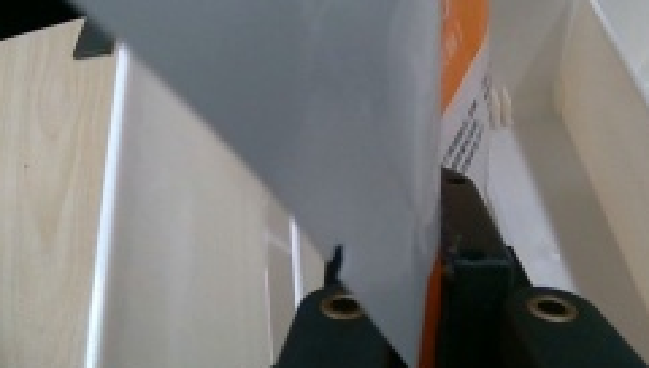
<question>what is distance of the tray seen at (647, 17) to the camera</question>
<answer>Roughly 20.5 cm from the viewpoint.</answer>
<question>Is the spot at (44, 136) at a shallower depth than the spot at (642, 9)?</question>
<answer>Nope.</answer>
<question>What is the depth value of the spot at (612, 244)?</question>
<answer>Around 20.3 cm.</answer>
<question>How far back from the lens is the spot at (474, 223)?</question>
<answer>That's 8.4 cm.</answer>
